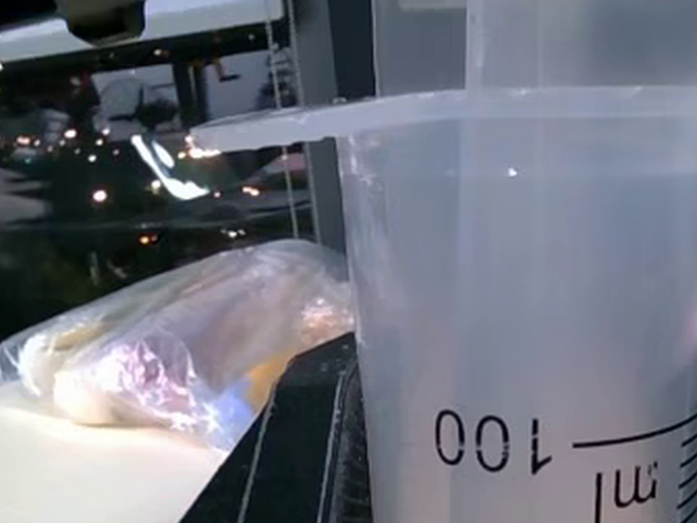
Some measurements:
At what distance from the camera does the spot at pixel (x=225, y=490) appear (centimeters)? Just the number.
6.7
Is the distance from the camera to the spot at pixel (x=30, y=374) smaller than the distance from the camera to the spot at pixel (x=415, y=362)? Answer yes or no.
no
The spot at pixel (x=289, y=295) or the spot at pixel (x=612, y=349): which one is farther away from the camera?
spot at pixel (x=289, y=295)
How far into the scene is the spot at pixel (x=434, y=426), counting from the camera (centimeters)? Just the number.
7.0
Can you tell how far the spot at pixel (x=401, y=54) is from the camera (centimeters)? Just the number.
7.2
Estimate the real-world distance between the spot at pixel (x=401, y=54) and the spot at pixel (x=289, y=295). In centimeters, please. Just the number.
56.4
